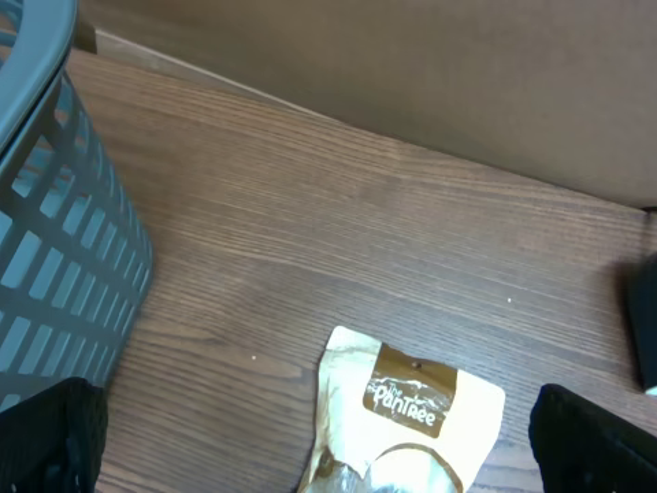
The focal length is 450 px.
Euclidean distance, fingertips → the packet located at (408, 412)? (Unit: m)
The gap is 0.294 m.
